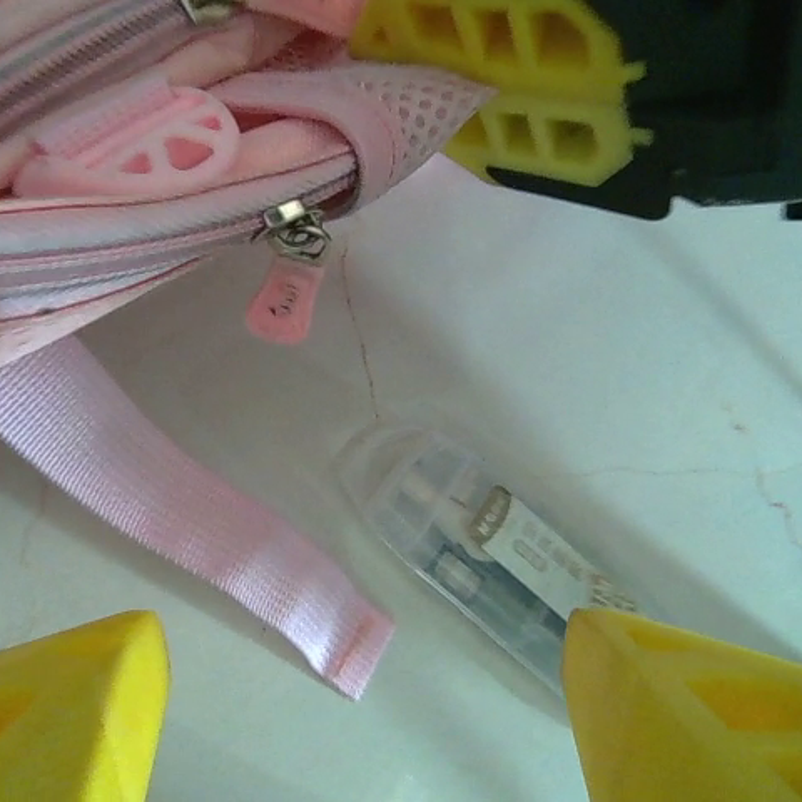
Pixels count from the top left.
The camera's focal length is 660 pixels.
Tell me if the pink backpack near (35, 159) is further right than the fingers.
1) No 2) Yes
1)

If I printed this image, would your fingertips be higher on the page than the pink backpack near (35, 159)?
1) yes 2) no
2)

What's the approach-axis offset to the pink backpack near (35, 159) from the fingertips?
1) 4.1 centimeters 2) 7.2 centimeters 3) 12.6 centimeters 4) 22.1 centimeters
1)

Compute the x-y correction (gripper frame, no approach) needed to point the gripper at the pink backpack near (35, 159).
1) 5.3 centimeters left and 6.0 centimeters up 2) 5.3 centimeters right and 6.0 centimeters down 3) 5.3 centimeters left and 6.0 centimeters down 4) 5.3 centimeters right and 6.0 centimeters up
1)

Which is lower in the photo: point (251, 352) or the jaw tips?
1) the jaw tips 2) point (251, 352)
1)

